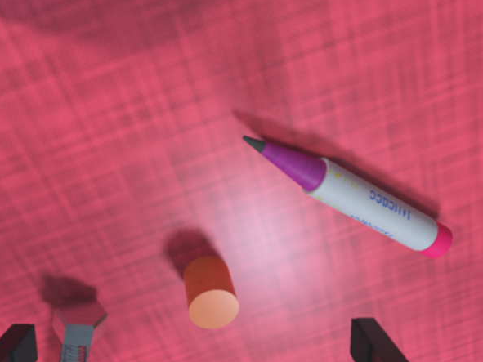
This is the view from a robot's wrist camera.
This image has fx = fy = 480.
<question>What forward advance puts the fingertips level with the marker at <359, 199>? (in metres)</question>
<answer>0.040 m</answer>
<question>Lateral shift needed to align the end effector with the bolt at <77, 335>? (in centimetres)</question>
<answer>4.7 cm to the left</answer>
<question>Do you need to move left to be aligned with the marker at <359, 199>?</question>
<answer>no</answer>
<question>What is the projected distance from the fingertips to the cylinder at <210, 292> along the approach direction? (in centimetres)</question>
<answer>3.5 cm</answer>
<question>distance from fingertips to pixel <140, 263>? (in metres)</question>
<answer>0.057 m</answer>
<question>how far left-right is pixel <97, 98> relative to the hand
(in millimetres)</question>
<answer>33 mm to the left</answer>
